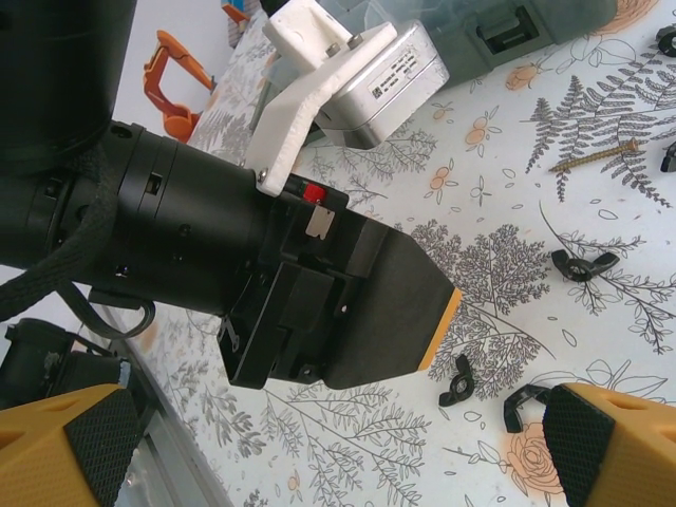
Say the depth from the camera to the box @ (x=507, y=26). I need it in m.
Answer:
That's 0.231 m.
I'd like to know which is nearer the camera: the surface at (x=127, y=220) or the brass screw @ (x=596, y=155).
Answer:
That would be the surface at (x=127, y=220).
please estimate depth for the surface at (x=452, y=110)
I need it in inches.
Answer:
11.3 in.
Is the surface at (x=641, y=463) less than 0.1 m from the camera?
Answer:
yes
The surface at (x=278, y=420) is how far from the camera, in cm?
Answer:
28.8 cm.
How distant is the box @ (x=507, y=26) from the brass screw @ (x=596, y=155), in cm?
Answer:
Around 9.1 cm, point to point.
